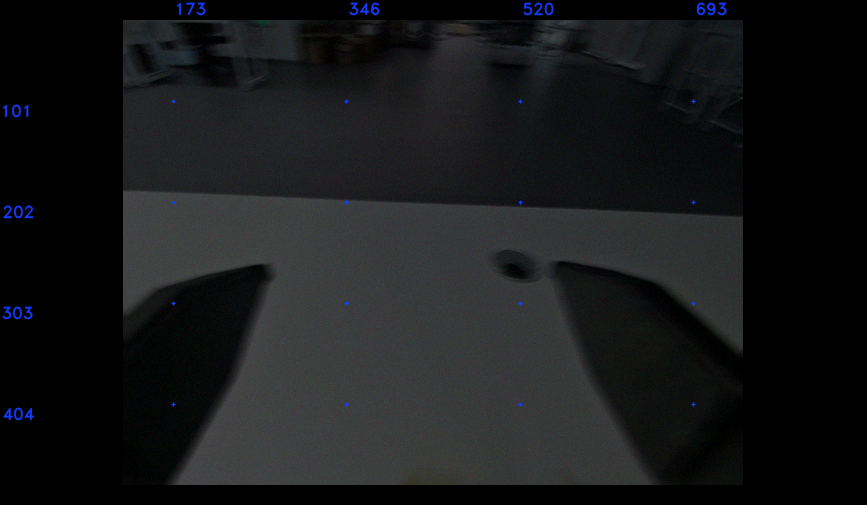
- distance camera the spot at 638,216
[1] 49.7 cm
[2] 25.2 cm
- 1
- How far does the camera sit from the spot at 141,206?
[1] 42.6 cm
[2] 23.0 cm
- 1
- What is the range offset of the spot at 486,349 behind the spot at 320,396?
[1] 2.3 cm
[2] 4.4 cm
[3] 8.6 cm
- 2
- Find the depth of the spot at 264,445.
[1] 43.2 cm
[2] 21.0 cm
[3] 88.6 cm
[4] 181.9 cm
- 2
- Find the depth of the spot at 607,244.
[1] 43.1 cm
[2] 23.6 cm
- 1
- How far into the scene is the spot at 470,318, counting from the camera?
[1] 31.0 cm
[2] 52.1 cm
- 1
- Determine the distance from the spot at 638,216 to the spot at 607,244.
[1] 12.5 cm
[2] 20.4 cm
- 1
